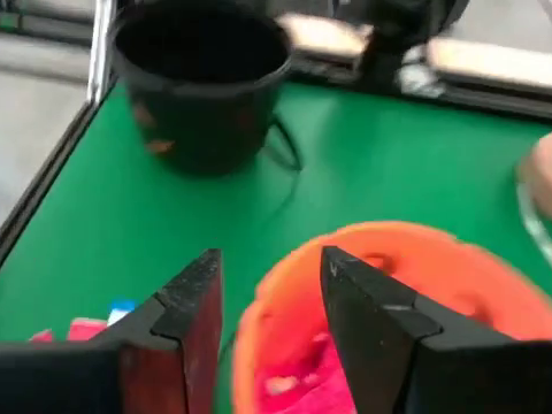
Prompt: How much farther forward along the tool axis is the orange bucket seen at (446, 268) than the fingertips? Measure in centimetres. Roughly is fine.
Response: 11 centimetres or so.

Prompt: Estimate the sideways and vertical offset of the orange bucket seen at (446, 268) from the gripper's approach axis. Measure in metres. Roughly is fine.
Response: Shift 0.12 metres to the right and 0.06 metres down.

